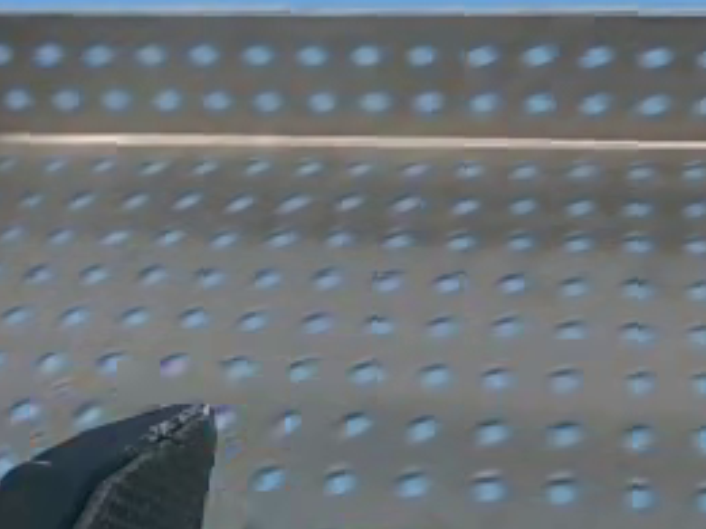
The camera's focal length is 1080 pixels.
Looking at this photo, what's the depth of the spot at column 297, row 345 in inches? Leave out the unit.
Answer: 10.9
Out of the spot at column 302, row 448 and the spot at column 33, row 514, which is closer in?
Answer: spot at column 33, row 514
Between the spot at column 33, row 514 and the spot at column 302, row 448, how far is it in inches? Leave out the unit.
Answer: 7.1
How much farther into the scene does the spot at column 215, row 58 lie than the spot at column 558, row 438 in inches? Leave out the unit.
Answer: 3.1
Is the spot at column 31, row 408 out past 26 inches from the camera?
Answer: no
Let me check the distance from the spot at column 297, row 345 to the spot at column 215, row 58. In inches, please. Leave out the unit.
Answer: 3.9
